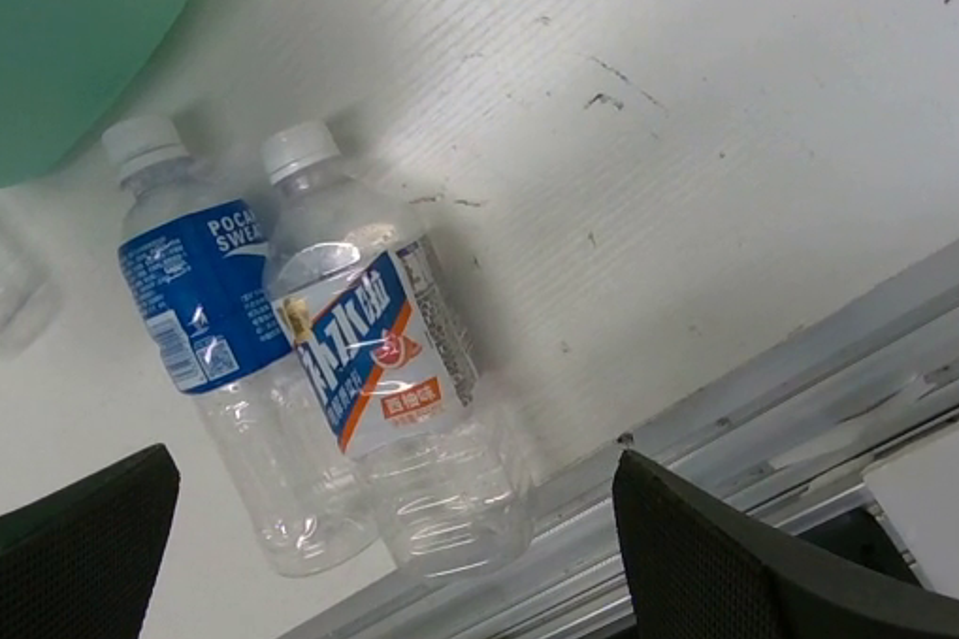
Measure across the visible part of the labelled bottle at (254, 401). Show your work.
Real size: about 20.5 cm
Endpoints: (137, 120), (323, 567)
Size in the image = sqrt((323 - 137)^2 + (567 - 120)^2) = 484 px
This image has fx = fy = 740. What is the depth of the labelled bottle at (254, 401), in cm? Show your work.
Distance = focal length * real size / size in the image = 740 * 20.5 / 484 = 31.3 cm
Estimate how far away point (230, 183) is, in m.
0.343
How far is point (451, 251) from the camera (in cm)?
33.1
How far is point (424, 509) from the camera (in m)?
0.309
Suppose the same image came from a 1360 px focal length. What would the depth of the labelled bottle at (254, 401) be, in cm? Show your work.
Distance = focal length * real size / size in the image = 1360 * 20.5 / 484 = 57.6 cm
